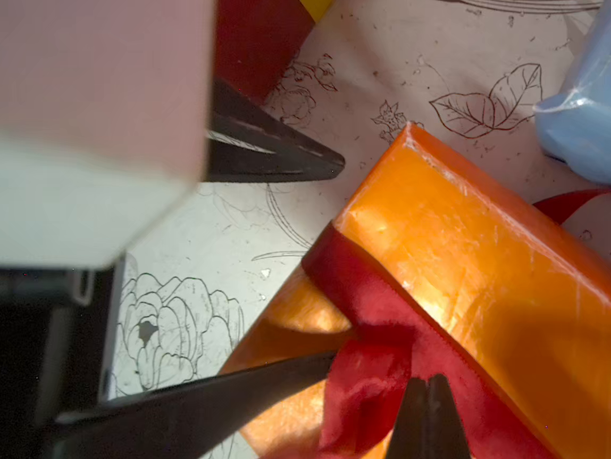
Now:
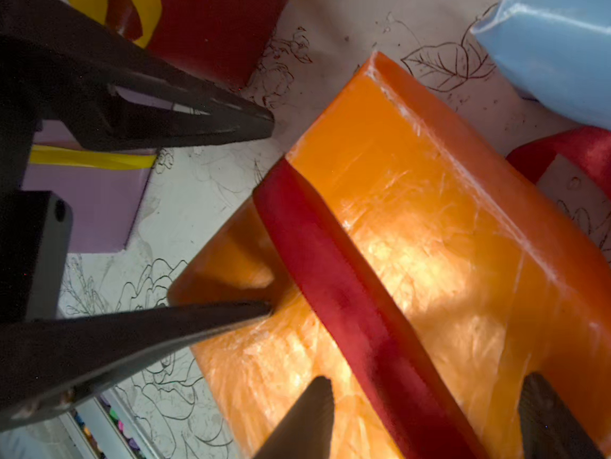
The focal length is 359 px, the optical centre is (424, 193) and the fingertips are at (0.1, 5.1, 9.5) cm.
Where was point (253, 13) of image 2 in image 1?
[283, 37]
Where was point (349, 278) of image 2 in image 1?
[412, 323]
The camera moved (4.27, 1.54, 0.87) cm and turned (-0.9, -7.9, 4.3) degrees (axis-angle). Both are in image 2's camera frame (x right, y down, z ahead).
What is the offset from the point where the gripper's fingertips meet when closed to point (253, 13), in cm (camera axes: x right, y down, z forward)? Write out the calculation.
In image 1: (283, 37)
Lens distortion: small
Without the rotation = (283, 37) rotated by (0.9, 7.9, -4.3) degrees = (326, 46)
Disparity in x = 326 - 253 = 73 px
Pixels from centre = 326 - 424 = -98 px
Depth = (focal length * move right - pixels from centre * move ahead) / disparity = (359 * 4.27 - (-98) * 0.87) / 73 = (1532.93 - (-85.26)) / 73 = 1618.19 / 73 = 22.2 cm
Right of the camera: about -10.6 cm
Down from the camera: about -10.4 cm
Offset = (right, down, depth) - fingertips = (-10.6, -10.4, 22.2) - (0.1, 5.1, 9.5) = (-10.7, -15.5, 12.7) cm
If I closed now, would that point be between the fingertips? no
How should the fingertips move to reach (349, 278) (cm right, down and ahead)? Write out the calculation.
In image 1: (412, 323)
Lens distortion: small
Without the rotation = (412, 323) rotated by (0.9, 7.9, -4.3) degrees = (471, 316)
Disparity in x = 471 - 349 = 122 px
Pixels from centre = 471 - 424 = 47 px
Depth = (focal length * move right - pixels from centre * move ahead) / disparity = (359 * 4.27 - 47 * 0.87) / 122 = (1532.93 - 40.89) / 122 = 1492.04 / 122 = 12.2 cm
Right of the camera: about -2.6 cm
Down from the camera: about 2.7 cm
Offset = (right, down, depth) - fingertips = (-2.6, 2.7, 12.2) - (0.1, 5.1, 9.5) = (-2.7, -2.4, 2.7) cm
If I closed now, would that point be between the fingertips? no
